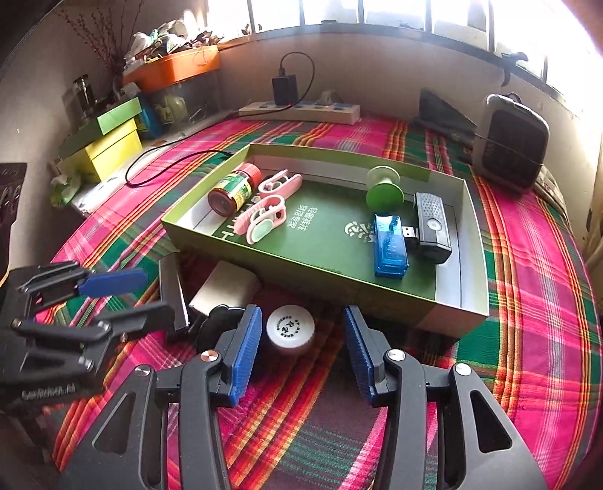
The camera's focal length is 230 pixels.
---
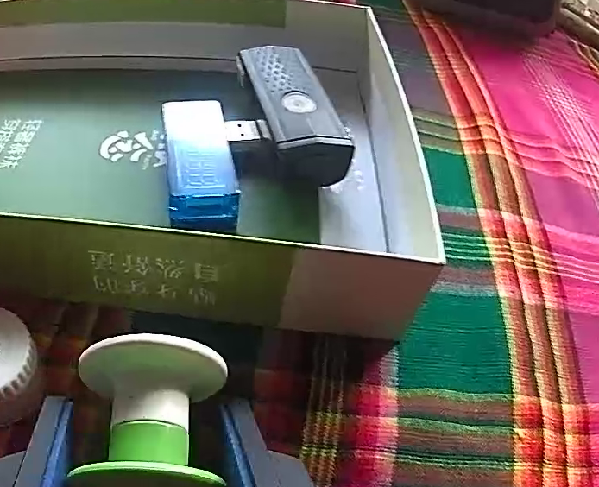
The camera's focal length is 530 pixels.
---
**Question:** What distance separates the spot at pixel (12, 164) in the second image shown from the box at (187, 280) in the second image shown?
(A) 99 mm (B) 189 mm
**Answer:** (A) 99 mm

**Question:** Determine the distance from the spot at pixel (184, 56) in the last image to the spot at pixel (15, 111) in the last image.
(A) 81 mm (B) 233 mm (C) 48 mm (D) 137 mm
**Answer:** (A) 81 mm

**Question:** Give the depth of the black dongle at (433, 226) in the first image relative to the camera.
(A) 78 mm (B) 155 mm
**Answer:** (B) 155 mm

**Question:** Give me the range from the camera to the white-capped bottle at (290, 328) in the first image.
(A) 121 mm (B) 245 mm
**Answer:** (A) 121 mm

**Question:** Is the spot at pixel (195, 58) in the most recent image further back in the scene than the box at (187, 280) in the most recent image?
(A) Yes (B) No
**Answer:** (A) Yes

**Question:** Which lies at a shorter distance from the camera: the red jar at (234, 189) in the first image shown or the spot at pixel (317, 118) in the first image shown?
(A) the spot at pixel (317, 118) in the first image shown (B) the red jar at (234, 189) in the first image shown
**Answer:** (B) the red jar at (234, 189) in the first image shown

